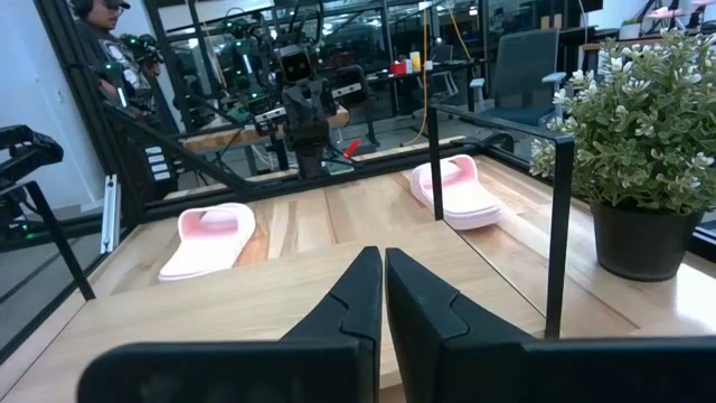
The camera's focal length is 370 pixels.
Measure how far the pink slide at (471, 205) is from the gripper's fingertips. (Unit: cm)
40.7cm

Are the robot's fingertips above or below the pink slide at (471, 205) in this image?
below

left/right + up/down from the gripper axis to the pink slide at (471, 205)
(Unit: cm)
right: 14.4cm and down: 12.6cm

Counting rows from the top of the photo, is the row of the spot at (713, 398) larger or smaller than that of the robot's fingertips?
larger

